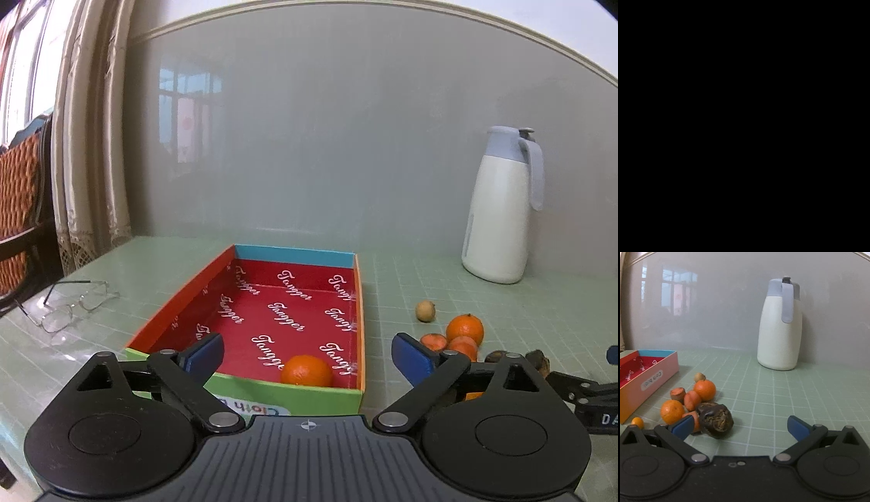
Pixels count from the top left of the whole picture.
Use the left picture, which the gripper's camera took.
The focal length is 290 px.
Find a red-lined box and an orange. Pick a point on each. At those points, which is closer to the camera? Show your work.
Red-lined box: pixel (247, 278), depth ≈ 40.5 cm
Orange: pixel (307, 369), depth ≈ 20.3 cm
Depths: 20.3 < 40.5
Closer to the camera: orange
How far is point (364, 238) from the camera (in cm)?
58.4
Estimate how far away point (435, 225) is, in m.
0.547
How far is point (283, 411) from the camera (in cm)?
16.8
